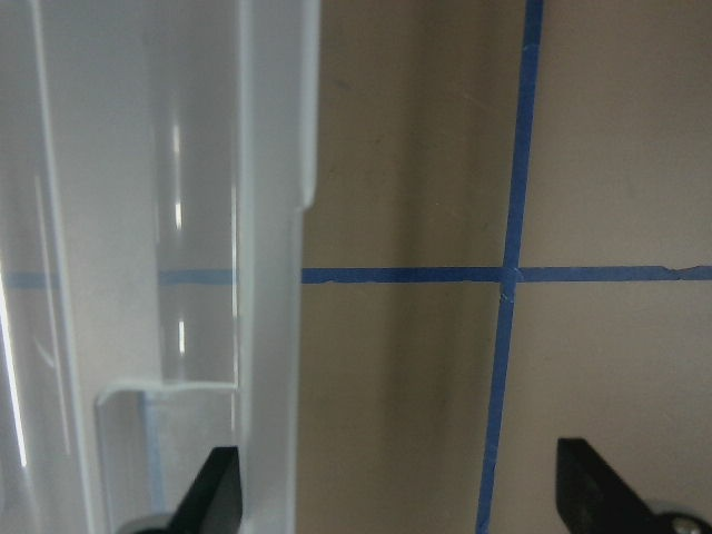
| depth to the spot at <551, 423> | 368 millimetres |
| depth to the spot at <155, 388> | 340 millimetres |
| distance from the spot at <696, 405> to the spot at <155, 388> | 382 millimetres |
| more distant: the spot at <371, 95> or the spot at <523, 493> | the spot at <523, 493> |
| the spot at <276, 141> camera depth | 301 millimetres |
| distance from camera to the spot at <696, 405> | 371 millimetres |
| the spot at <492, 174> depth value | 314 millimetres |
